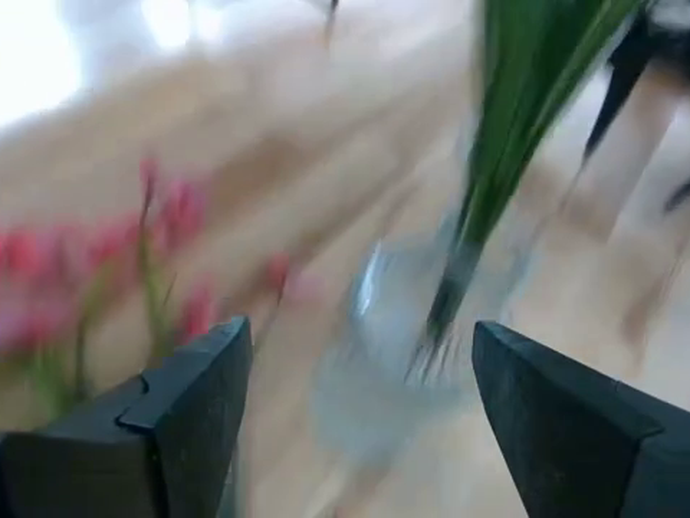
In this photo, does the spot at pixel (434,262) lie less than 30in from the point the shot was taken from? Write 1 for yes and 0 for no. 1
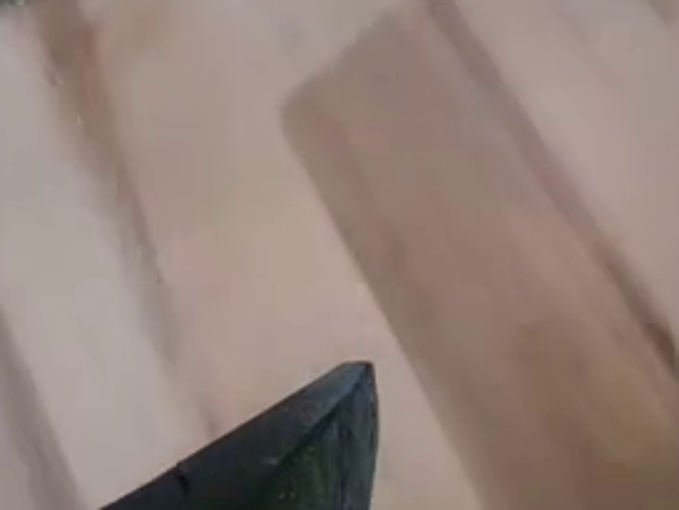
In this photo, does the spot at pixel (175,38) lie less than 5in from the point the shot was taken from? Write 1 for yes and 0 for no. 0
